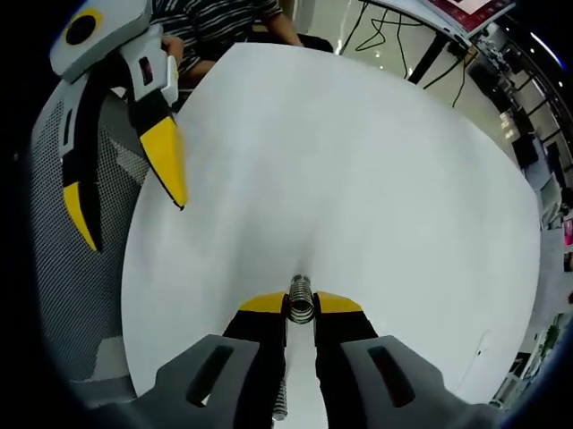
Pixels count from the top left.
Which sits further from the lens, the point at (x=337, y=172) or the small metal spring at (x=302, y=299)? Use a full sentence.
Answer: Of the small metal spring at (x=302, y=299) and the point at (x=337, y=172), the one farther from the camera is the point at (x=337, y=172).
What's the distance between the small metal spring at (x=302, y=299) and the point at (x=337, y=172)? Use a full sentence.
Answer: From the small metal spring at (x=302, y=299) to the point at (x=337, y=172) it is 128mm.
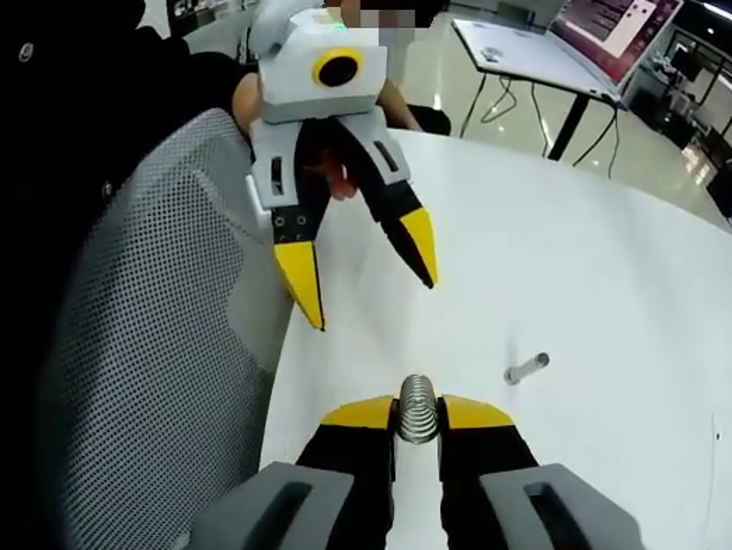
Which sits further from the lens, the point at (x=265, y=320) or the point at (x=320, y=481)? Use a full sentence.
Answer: Of the point at (x=320, y=481) and the point at (x=265, y=320), the one farther from the camera is the point at (x=265, y=320).
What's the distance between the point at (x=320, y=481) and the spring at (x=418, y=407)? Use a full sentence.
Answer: From the point at (x=320, y=481) to the spring at (x=418, y=407) it is 64mm.
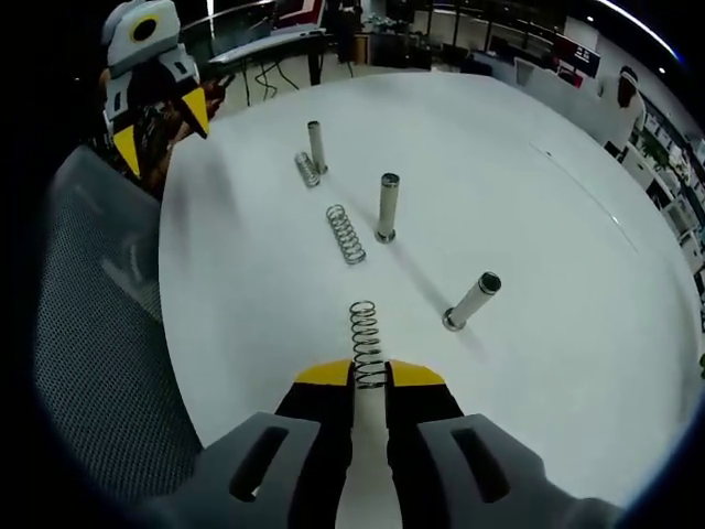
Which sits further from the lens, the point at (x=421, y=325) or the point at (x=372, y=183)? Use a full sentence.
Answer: Of the point at (x=372, y=183) and the point at (x=421, y=325), the one farther from the camera is the point at (x=372, y=183).
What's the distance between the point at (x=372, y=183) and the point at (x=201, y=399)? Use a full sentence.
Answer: From the point at (x=372, y=183) to the point at (x=201, y=399) it is 242mm.
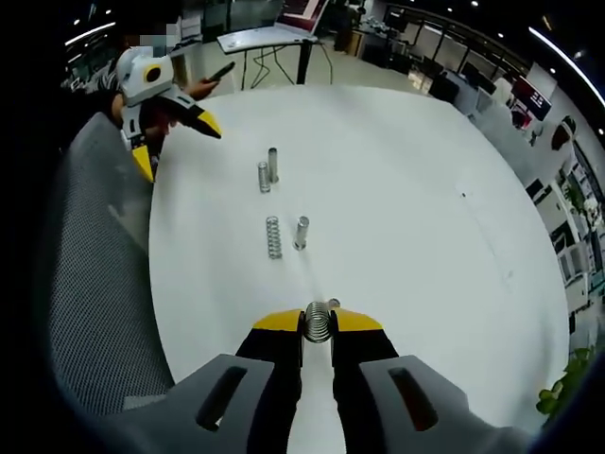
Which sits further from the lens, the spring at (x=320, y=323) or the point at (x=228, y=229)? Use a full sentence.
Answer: Of the point at (x=228, y=229) and the spring at (x=320, y=323), the one farther from the camera is the point at (x=228, y=229).
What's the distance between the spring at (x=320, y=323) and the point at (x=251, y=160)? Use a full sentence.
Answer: From the spring at (x=320, y=323) to the point at (x=251, y=160) it is 281mm.
